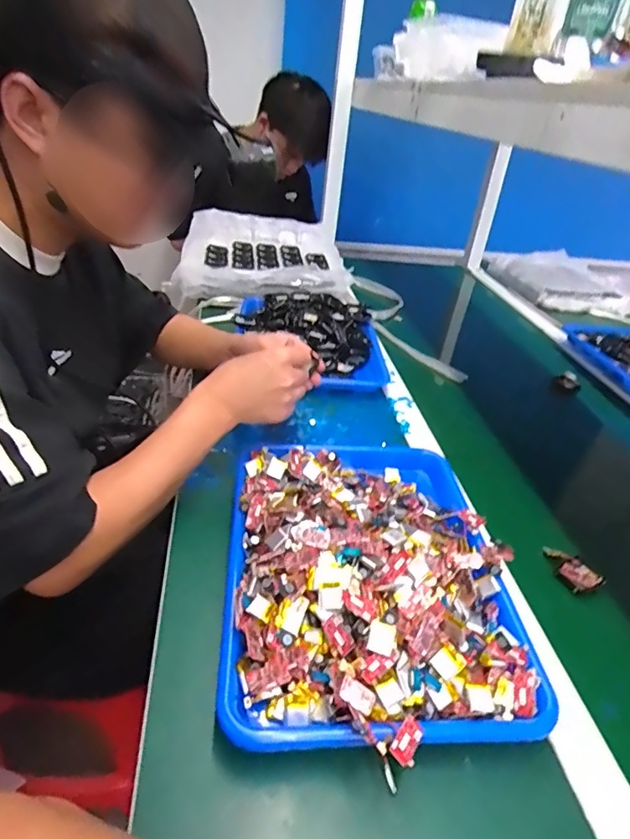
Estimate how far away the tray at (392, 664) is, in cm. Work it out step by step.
Edges: (215, 702), (557, 702)
Actual size ≈ 32.1 cm
Size in pixels = 557 - 215 = 342 px
Focal length ≈ 500 px
Depth = focal length × actual size / size in pixels = 500 × 32.1 / 342 = 46.9 cm
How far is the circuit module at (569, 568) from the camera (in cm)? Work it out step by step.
Edges: (542, 549), (595, 591)
Actual size ≈ 7.1 cm
Size in pixels = √((595 - 542)² + (591 - 549)²) = 68 px
Depth = focal length × actual size / size in pixels = 500 × 7.1 / 68 = 52.2 cm
